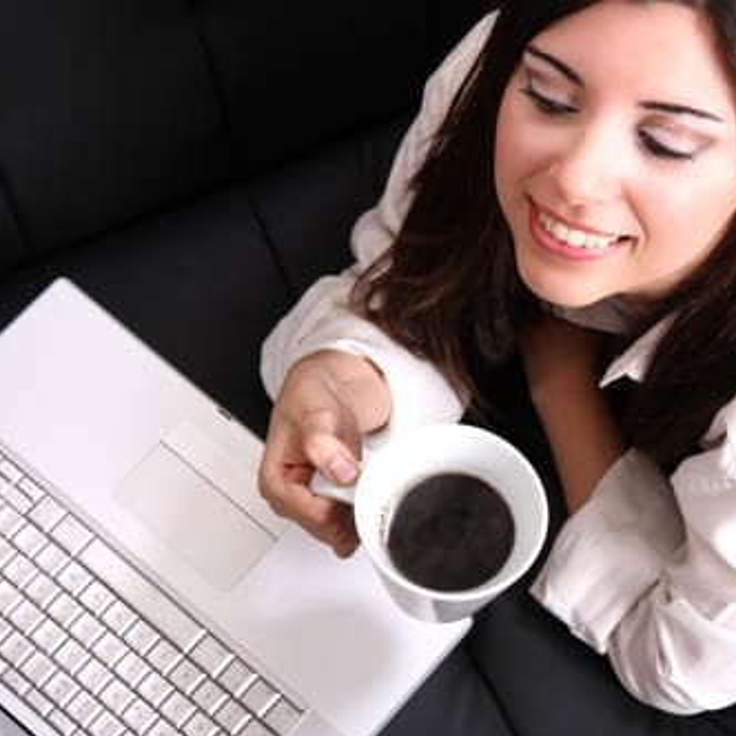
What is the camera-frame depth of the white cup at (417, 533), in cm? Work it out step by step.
Edge pixels: (388, 438), (502, 593)
Physical size across the line of sight ≈ 10.9 cm
Size in the image = √((502 - 388)² + (593 - 438)²) = 192 px
Focal length ≈ 1200 px
Depth = focal length · physical size / size in the image = 1200 · 10.9 / 192 = 68.1 cm
